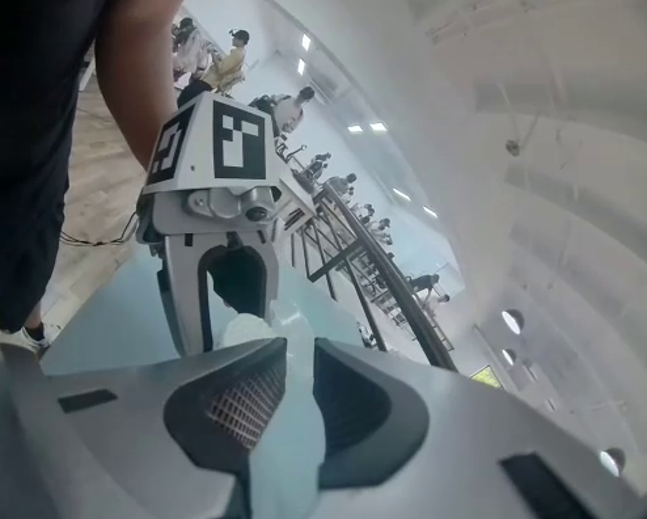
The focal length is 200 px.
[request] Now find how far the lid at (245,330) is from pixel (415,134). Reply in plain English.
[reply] The real-world distance between pixel (415,134) and the lid at (245,330) is approximately 360.5 cm.
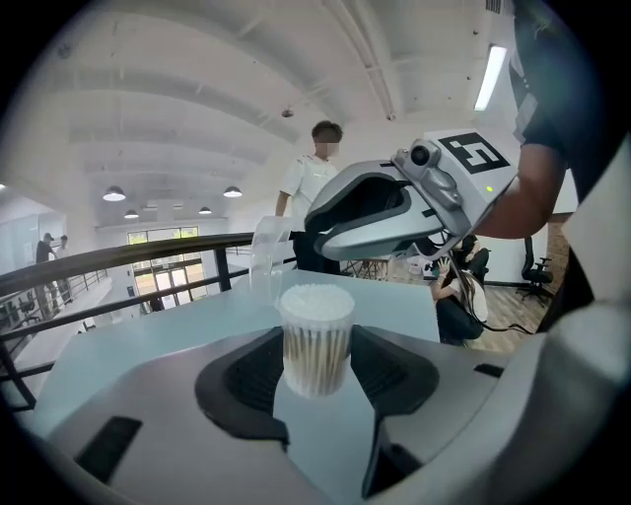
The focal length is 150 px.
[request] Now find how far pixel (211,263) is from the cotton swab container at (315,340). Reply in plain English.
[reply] The real-world distance between the cotton swab container at (315,340) and pixel (211,263) is approximately 782.8 cm.
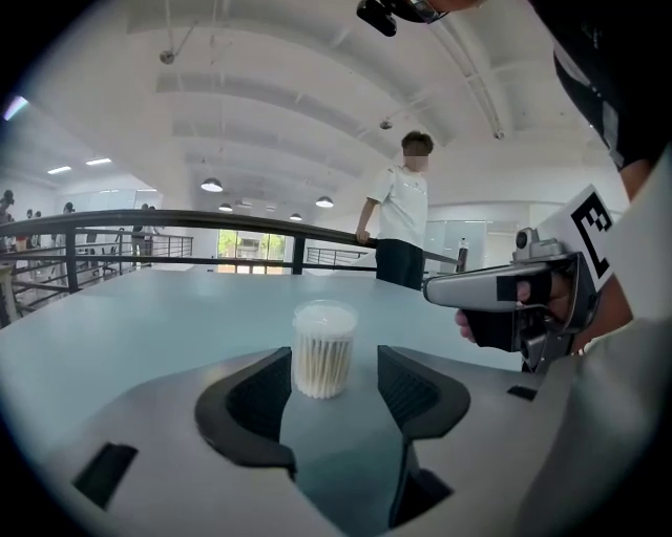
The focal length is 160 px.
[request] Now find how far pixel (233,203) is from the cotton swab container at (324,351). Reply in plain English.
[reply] The real-world distance between the cotton swab container at (324,351) and pixel (233,203) is approximately 764.0 cm.
